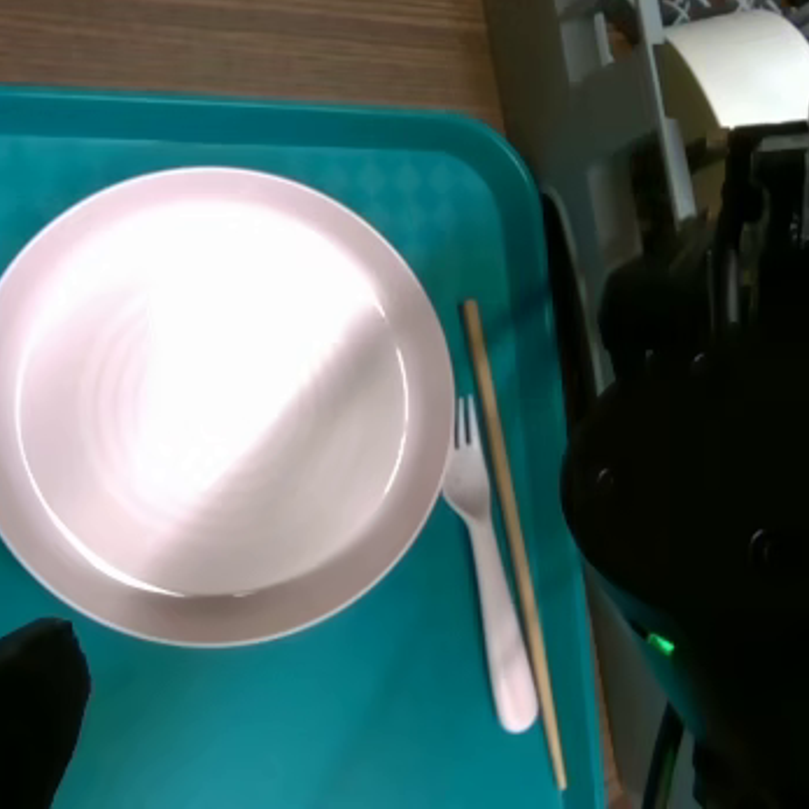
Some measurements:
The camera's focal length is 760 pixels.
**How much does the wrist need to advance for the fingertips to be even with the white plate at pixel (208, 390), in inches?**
Still 8.1 inches.

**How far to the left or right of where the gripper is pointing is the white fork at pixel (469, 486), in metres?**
Maybe 0.010 metres right.

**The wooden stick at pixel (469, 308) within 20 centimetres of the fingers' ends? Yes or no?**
No.

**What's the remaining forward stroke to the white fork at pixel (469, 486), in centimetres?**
Around 22.2 centimetres to go.

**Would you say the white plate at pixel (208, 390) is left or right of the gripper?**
The white plate at pixel (208, 390)? left.

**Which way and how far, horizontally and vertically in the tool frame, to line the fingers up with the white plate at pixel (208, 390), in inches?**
The alignment correction needed for the white plate at pixel (208, 390) in the tool frame is 3.8 inches left and 2.5 inches down.

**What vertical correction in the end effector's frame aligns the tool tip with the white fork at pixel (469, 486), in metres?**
The TCP, moving up or down in gripper coordinates to center on the white fork at pixel (469, 486), needs to go 0.120 metres down.

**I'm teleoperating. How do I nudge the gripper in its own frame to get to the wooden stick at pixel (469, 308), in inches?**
Move 0.4 inches right, 2.0 inches down and 10.5 inches forward.

